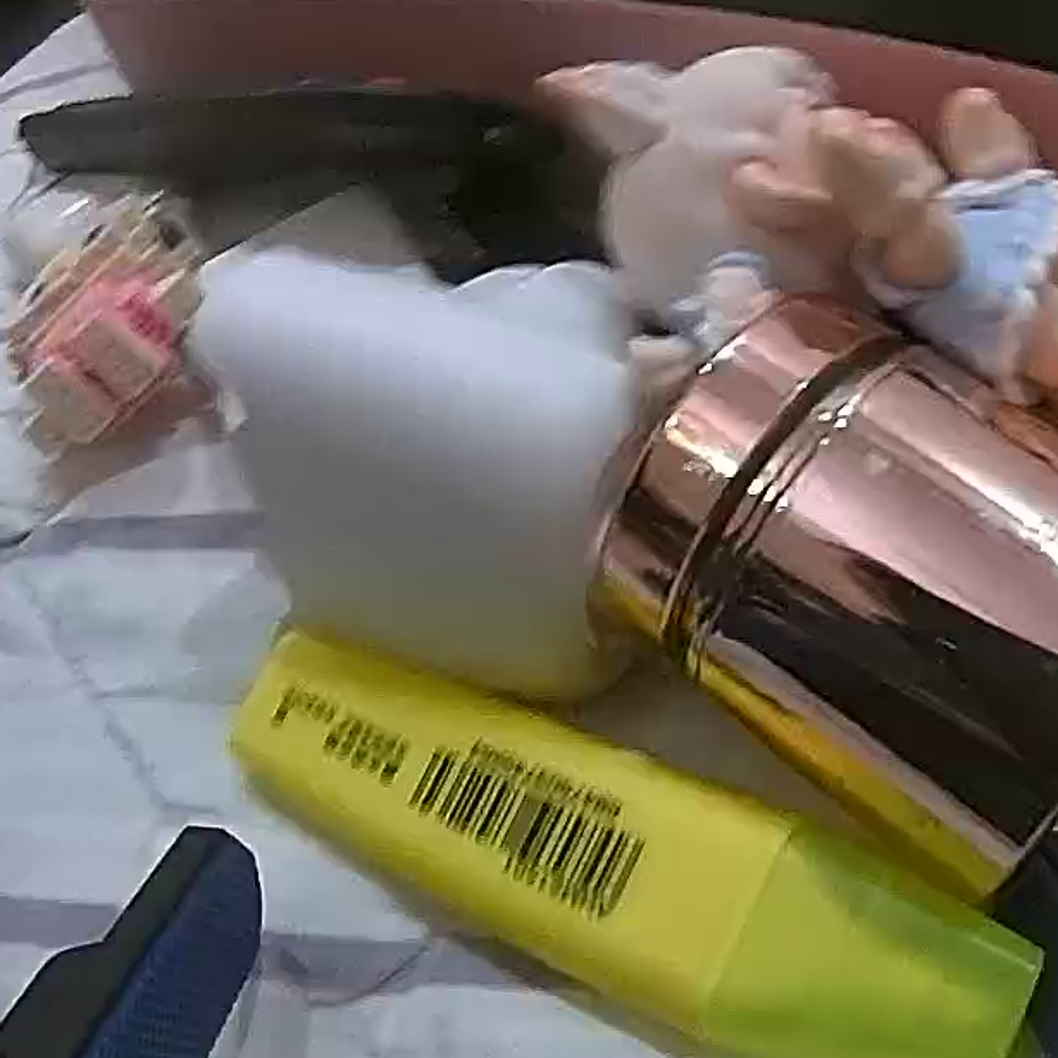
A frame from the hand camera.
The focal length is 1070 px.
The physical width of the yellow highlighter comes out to 2.5 cm.
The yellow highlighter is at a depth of 10.3 cm.
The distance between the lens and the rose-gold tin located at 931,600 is 9.3 cm.
